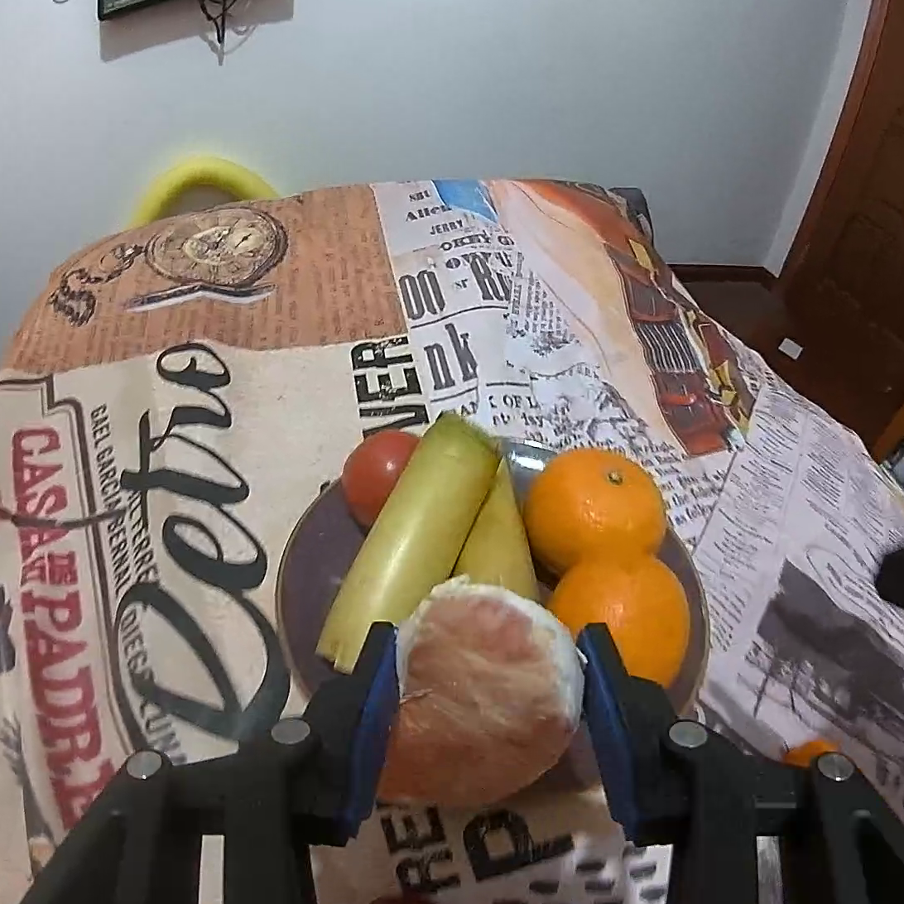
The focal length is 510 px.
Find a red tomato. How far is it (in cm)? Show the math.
Pixel: (374, 464)
Endpoints: (350, 509), (394, 430)
Apparent size = √((394 - 350)² + (509 - 430)²) = 90 px
Actual size ≈ 4.1 cm
Depth = focal length × actual size / apparent size = 510 × 4.1 / 90 = 23.2 cm
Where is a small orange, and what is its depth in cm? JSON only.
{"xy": [637, 595], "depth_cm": 17.3}
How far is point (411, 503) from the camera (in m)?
0.192
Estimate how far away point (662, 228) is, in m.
1.501
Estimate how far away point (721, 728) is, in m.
0.202
